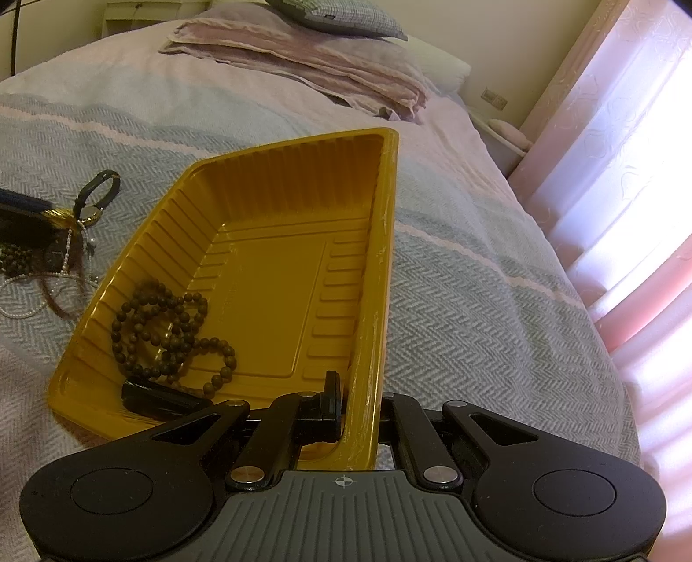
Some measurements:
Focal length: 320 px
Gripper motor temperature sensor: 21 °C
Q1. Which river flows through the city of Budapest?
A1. The Danube

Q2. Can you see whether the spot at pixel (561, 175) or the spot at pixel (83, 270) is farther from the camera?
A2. The spot at pixel (561, 175).

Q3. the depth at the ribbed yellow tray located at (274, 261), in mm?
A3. 266 mm.

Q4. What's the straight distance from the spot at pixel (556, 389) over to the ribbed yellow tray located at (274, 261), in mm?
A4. 353 mm.

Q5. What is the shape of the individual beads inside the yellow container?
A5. The individual beads are round.

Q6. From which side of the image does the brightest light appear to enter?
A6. The right side

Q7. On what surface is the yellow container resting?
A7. It is resting on a bed covered with a grey patterned blanket.

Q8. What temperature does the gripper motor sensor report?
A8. 21 °C

